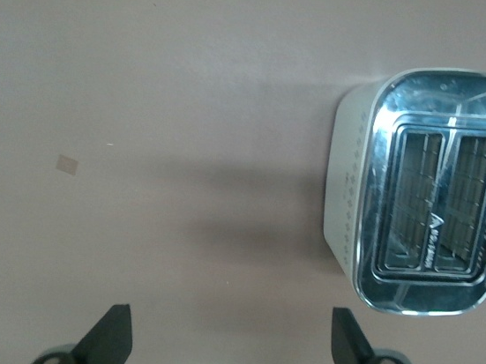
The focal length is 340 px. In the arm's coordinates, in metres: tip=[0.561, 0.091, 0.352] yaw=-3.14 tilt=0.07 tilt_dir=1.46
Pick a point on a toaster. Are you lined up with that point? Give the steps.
Toaster: at (429, 141)
Spot straight below the gripper: (249, 187)
Gap right in the image: about 0.185 m
Gap up in the image: about 0.074 m
Image right, in the arm's axes = (cos(yaw), sin(yaw)) = (cos(-3.14), sin(-3.14)) = (-1.000, -0.002)
Image up, in the arm's axes = (-sin(yaw), cos(yaw)) = (0.002, -1.000)
Move = gap right * image right + gap up * image up = 0.185 * (-1.000, -0.002) + 0.074 * (0.002, -1.000) = (-0.185, -0.074) m
Goal = tip + move = (0.561, 0.091) + (-0.185, -0.074) = (0.376, 0.017) m
Length of the move = sqrt((-0.185)^2 + (-0.074)^2) = 0.199 m
Lined up (within 0.02 m)? 0.199 >= 0.02, so no
